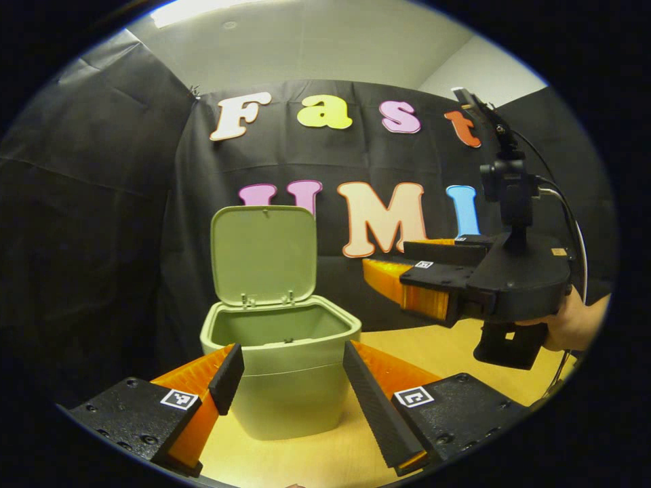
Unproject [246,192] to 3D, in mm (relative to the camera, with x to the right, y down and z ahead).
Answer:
(-291, -221, 753)

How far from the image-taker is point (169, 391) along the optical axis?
0.171 feet

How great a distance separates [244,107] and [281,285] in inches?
35.86

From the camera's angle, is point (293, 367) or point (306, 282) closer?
point (293, 367)

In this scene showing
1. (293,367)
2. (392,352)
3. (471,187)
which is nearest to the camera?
(293,367)

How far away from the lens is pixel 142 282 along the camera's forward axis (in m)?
0.538

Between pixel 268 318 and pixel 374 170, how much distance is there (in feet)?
2.236

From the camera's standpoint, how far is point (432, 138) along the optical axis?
2.522ft

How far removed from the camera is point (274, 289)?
0.384 meters

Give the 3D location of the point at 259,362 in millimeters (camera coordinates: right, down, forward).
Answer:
(-66, 145, 191)

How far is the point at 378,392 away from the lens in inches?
2.95

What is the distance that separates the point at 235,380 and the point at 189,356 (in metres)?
1.013

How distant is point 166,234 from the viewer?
2.284ft

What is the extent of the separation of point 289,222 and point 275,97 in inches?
32.23

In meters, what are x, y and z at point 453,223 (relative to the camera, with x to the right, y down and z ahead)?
(0.510, -0.093, 0.751)

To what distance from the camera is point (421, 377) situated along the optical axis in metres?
0.085

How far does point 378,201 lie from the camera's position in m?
0.755

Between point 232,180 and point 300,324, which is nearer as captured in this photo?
point 300,324

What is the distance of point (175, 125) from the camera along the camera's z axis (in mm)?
627

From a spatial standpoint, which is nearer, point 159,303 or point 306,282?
point 306,282

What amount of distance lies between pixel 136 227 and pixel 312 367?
0.707 m

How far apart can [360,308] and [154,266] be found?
80.4 centimetres

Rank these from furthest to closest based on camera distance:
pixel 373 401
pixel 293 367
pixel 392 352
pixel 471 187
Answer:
pixel 471 187 → pixel 392 352 → pixel 293 367 → pixel 373 401
